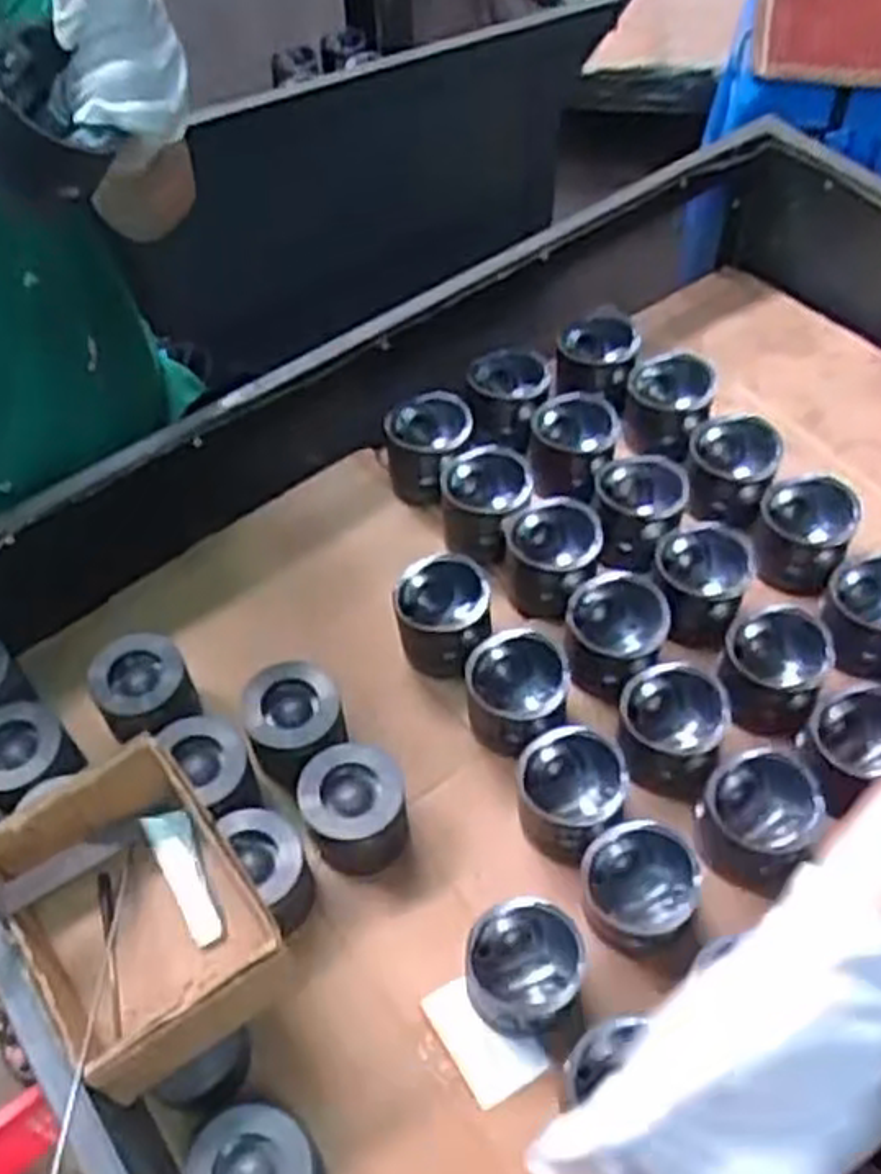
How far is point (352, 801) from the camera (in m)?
0.833
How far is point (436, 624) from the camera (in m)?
0.930
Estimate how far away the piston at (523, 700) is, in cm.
91.2
